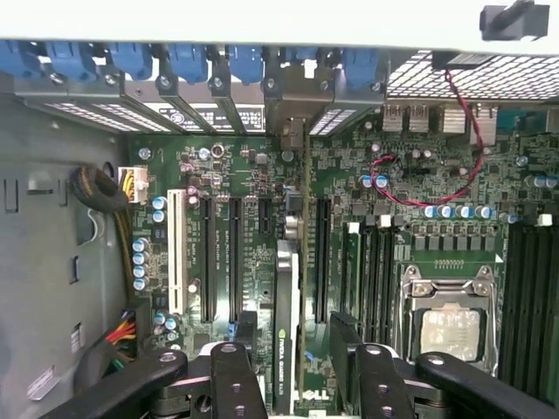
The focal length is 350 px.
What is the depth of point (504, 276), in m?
0.256
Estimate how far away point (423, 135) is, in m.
0.241
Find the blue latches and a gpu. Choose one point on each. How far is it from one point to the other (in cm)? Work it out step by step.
Blue latches: at (188, 60), depth ≈ 11.7 cm
Gpu: at (287, 322), depth ≈ 17.6 cm
Offset across the image ≈ 11.4 cm
Depth offset = 17.6 − 11.7 = 5.9 cm
Total distance = √(offset across the image² + depth offset²) = √(11.4² + 5.9²) = 12.8 cm
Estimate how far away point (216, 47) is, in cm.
12.7
